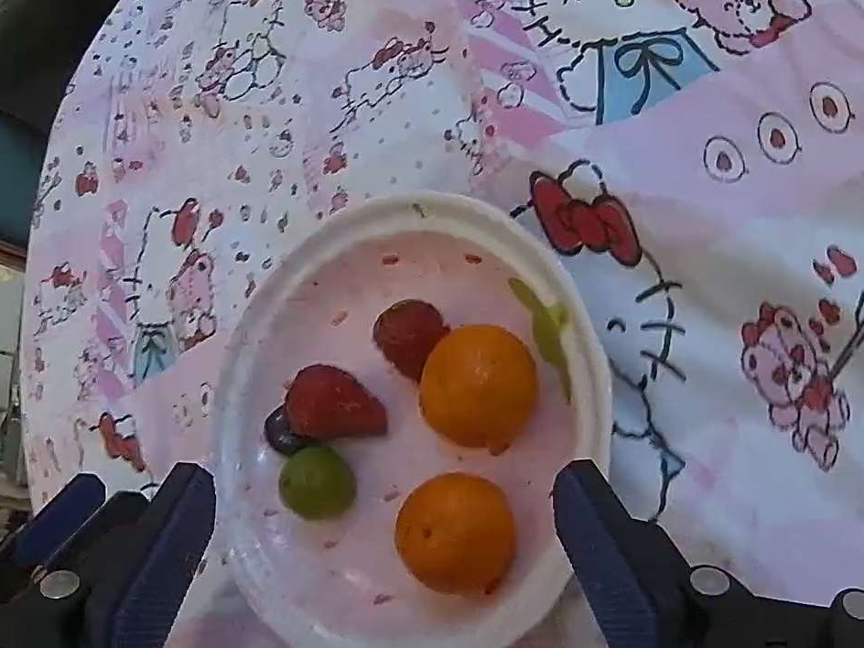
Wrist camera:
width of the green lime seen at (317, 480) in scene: 3.4 cm.
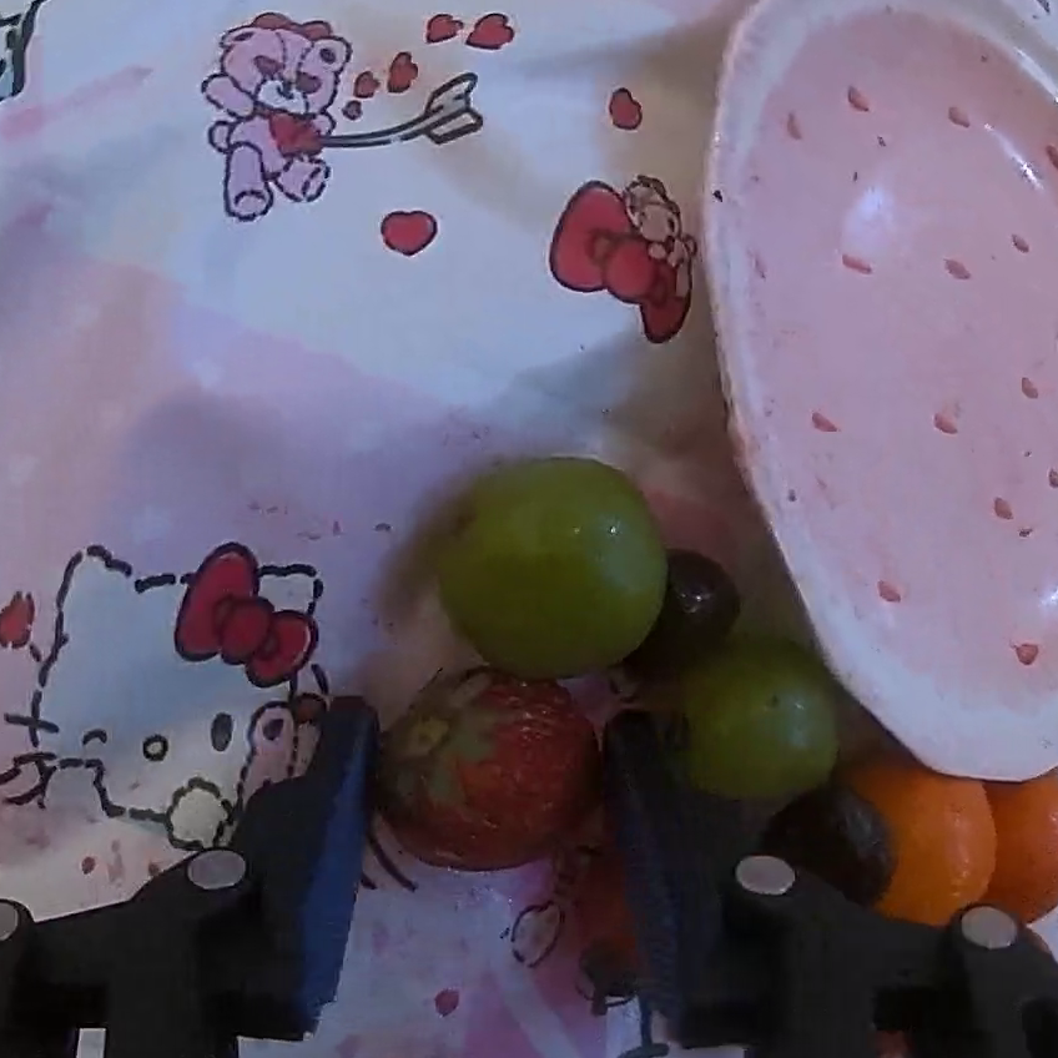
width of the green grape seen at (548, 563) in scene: 3.2 cm.
